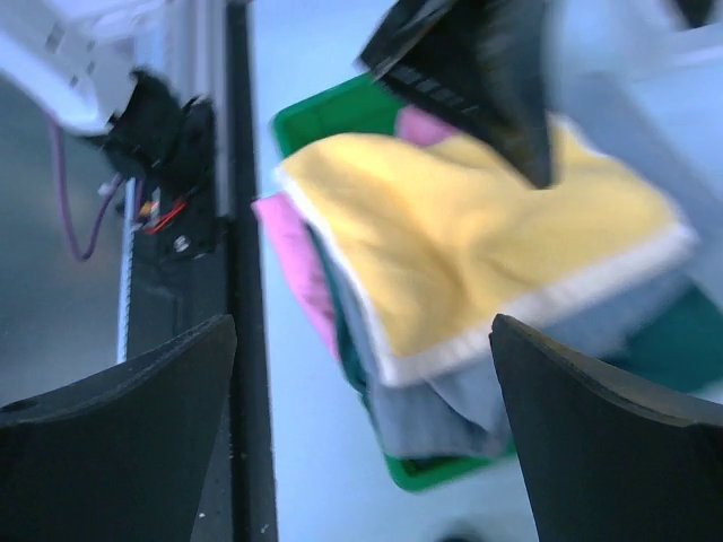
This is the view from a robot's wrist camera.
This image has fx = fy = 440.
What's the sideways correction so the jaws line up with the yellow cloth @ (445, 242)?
right by 60 mm

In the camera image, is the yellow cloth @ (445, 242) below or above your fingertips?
above

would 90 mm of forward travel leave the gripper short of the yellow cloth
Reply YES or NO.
YES

